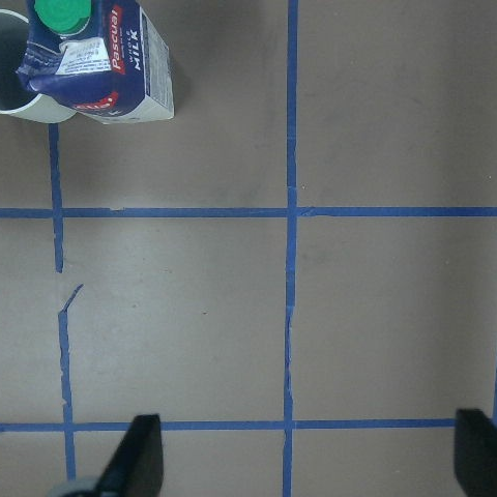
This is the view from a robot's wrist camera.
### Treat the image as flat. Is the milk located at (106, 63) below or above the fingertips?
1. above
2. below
1. above

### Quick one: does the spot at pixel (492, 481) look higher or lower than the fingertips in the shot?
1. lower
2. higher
1. lower

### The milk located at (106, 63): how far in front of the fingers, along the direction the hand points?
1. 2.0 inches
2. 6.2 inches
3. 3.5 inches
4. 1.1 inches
2. 6.2 inches

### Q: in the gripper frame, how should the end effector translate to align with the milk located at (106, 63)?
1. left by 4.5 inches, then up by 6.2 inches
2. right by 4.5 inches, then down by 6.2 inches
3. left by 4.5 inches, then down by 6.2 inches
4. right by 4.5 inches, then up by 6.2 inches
1. left by 4.5 inches, then up by 6.2 inches

